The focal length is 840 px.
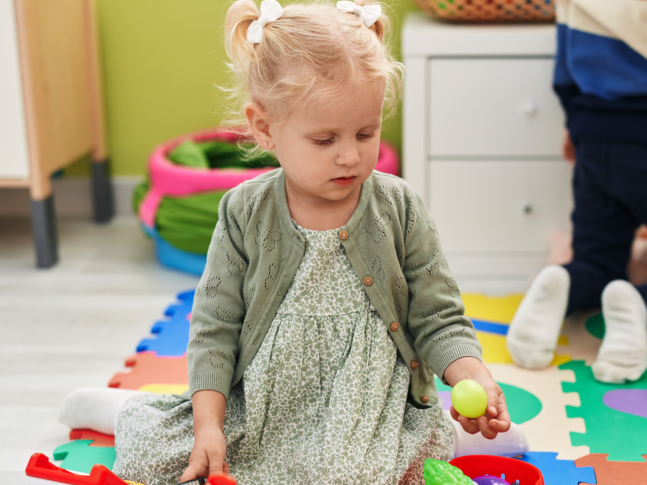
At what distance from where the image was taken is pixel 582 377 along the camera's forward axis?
46.1 inches

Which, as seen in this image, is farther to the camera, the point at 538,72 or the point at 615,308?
the point at 538,72

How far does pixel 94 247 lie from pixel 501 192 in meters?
0.89

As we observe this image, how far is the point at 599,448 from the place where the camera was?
3.23 ft

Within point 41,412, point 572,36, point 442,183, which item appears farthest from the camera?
point 442,183

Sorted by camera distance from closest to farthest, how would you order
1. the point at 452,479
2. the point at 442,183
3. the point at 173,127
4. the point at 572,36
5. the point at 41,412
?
the point at 452,479, the point at 41,412, the point at 572,36, the point at 442,183, the point at 173,127

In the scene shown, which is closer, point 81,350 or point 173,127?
point 81,350

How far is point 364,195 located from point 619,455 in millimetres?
427

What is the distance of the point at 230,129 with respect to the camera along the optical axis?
112 cm

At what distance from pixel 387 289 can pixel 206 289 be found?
19 centimetres

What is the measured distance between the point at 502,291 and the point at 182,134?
3.01ft

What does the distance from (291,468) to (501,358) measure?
1.62ft

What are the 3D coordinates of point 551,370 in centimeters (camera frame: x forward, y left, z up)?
(120, -32, -18)

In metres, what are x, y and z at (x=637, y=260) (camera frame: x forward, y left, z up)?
(1.47, -0.55, -0.03)

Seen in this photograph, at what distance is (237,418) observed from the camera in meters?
0.87

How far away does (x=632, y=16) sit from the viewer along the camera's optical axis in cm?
122

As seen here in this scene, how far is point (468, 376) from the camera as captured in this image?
82 cm

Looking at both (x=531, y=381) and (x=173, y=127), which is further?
(x=173, y=127)

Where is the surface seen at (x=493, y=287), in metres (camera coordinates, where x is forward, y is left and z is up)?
(1.55, -0.31, -0.08)

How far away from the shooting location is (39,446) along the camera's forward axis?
40.1 inches

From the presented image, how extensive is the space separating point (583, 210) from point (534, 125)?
220 mm

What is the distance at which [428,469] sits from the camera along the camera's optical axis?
31.7 inches

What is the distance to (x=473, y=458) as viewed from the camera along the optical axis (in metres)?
0.90
